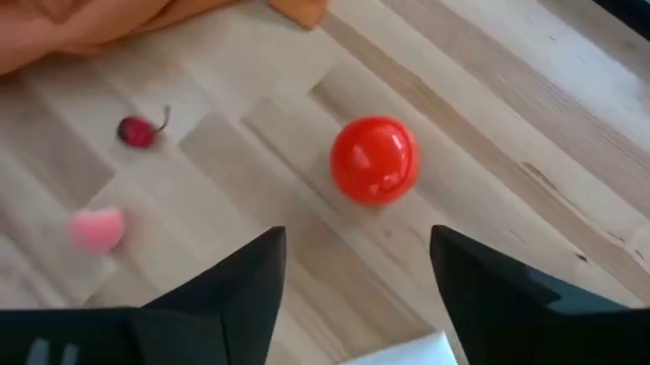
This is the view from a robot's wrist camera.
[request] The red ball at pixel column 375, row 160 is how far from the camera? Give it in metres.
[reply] 0.189 metres
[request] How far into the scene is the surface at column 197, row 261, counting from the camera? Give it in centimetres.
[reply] 23.1 centimetres
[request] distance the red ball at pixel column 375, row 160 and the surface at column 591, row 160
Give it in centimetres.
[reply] 15.8 centimetres
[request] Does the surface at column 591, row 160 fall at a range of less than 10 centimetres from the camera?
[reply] no
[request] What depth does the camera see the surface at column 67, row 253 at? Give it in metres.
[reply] 0.239 metres
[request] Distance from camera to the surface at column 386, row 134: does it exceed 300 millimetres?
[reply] no
